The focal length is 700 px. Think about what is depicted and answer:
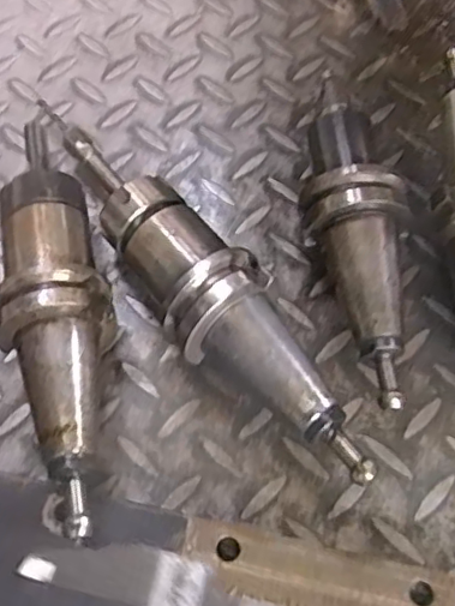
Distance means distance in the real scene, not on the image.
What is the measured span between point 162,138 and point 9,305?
16.7 cm

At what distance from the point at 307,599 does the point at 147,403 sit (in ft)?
0.412

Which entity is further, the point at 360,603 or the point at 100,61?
the point at 100,61

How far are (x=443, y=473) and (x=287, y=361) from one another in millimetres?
107

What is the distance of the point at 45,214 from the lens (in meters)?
0.374

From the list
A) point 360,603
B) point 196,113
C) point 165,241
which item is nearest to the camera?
point 360,603

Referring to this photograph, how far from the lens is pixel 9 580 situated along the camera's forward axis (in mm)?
329

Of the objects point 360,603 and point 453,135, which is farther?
point 453,135

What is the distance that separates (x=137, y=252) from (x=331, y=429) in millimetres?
139

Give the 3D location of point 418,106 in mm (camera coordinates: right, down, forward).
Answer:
(128, -133, 473)

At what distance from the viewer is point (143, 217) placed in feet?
1.270

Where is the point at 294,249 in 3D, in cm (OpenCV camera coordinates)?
(4.0, -3.3, 42.3)

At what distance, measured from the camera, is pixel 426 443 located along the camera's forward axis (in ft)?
1.241

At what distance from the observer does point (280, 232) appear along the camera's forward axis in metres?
0.429

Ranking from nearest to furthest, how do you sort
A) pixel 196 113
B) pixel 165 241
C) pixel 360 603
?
1. pixel 360 603
2. pixel 165 241
3. pixel 196 113

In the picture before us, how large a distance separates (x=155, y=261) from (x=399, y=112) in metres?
0.205

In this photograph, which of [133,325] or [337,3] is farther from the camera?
[337,3]

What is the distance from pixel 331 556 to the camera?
1.097 feet

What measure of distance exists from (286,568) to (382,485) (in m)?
0.070

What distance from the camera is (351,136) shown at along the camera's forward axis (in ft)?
1.320

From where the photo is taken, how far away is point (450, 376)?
394mm

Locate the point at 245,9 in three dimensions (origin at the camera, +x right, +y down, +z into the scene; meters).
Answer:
(0.013, -0.214, 0.504)

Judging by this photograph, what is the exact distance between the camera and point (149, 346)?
0.398 metres
